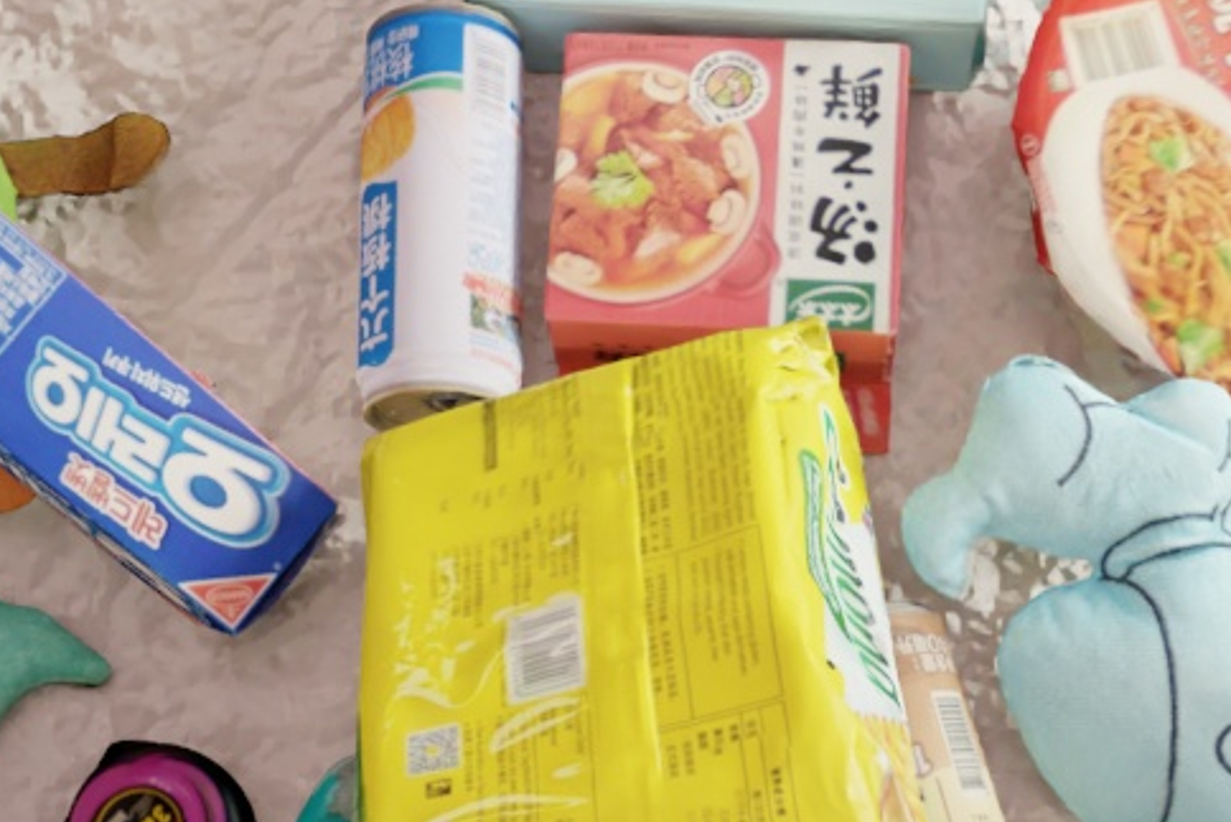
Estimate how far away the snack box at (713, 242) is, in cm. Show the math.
Edges: (867, 40), (867, 452)
True size ≈ 13.4 cm
Apparent size = 452 - 40 = 412 px
Focal length ≈ 2330 px
Depth = focal length * true size / apparent size = 2330 * 13.4 / 412 = 75.8 cm
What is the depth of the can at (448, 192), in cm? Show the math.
Edges: (440, 4), (440, 410)
True size ≈ 13.2 cm
Apparent size = 410 - 4 = 406 px
Depth = focal length * true size / apparent size = 2330 * 13.2 / 406 = 75.8 cm
